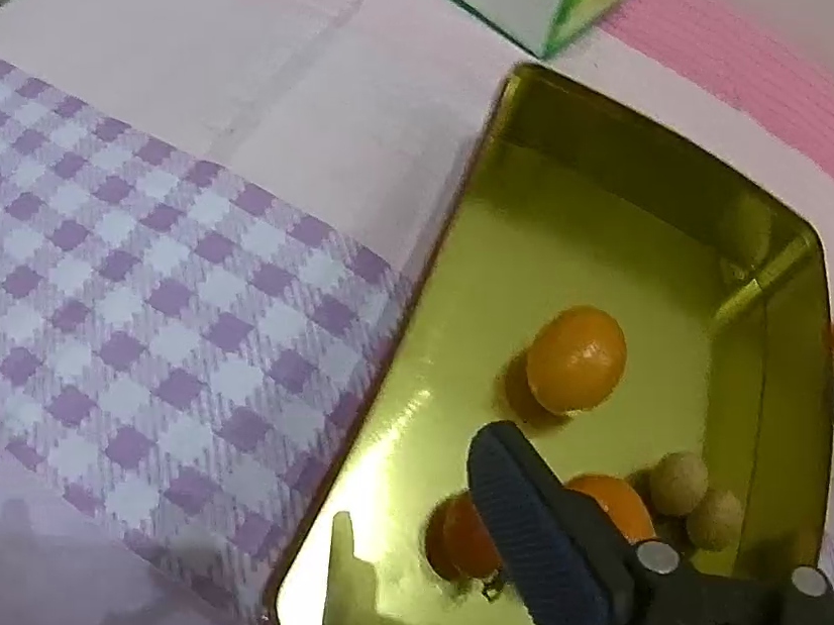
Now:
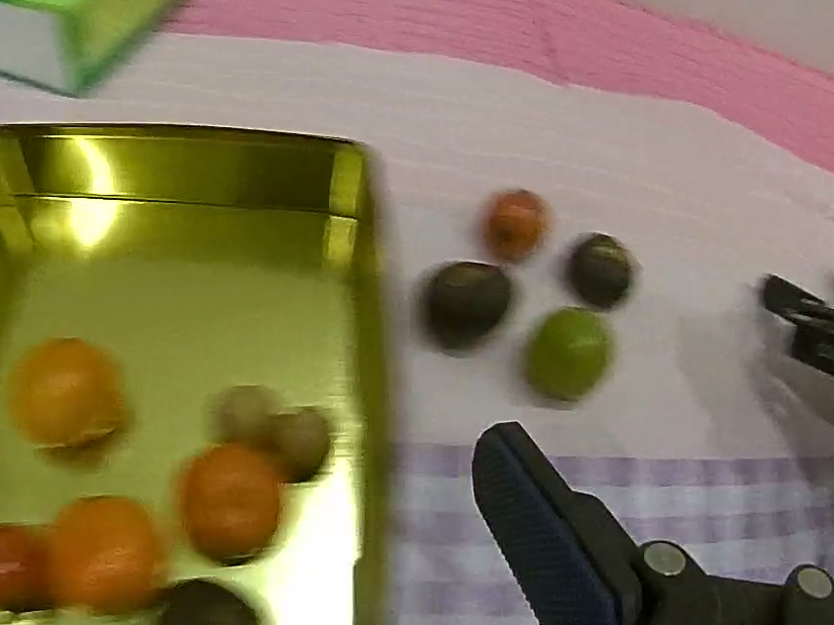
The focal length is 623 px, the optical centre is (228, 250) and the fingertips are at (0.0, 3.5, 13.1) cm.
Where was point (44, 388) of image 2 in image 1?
[580, 355]
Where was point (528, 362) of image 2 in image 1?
out of view
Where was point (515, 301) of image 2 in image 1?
out of view
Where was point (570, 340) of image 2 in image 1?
out of view
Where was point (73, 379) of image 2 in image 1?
[603, 355]
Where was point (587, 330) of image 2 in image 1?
out of view
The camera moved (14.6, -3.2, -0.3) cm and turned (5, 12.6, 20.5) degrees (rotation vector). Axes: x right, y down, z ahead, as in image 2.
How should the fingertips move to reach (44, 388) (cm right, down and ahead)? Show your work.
Same point in image 1: (580, 355)
Lens distortion: too large to triangulate
Depth by eye ≈ 20.0 cm
Right of the camera ≈ -6.2 cm
Down from the camera ≈ 4.7 cm
From the fingertips = (right, down, depth) - fingertips = (-6.2, 4.7, 20.0) - (0.0, 3.5, 13.1) = (-6.2, 1.2, 6.9) cm
If I closed now, would that point be between the fingertips? no
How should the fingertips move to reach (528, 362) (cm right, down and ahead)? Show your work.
Same point in image 1: out of view, so can't triangulate
Depth by eye ≈ 22.5 cm
Right of the camera ≈ 12.0 cm
Down from the camera ≈ 4.5 cm
From the fingertips = (right, down, depth) - fingertips = (12.0, 4.5, 22.5) - (0.0, 3.5, 13.1) = (12.0, 1.0, 9.4) cm
If I closed now, would that point be between the fingertips? no
